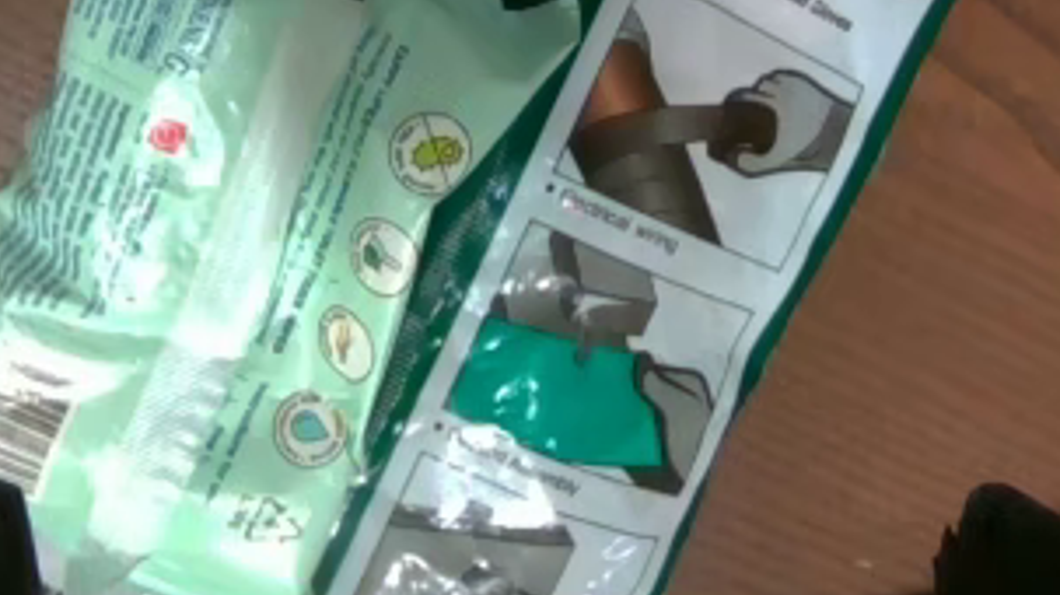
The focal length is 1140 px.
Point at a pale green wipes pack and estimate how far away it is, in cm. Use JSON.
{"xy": [299, 78], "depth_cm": 17.5}
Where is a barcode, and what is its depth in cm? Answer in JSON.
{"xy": [19, 421], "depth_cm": 18.4}
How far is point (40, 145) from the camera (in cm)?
18.2
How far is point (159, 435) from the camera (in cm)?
18.7
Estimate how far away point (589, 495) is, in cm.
21.1
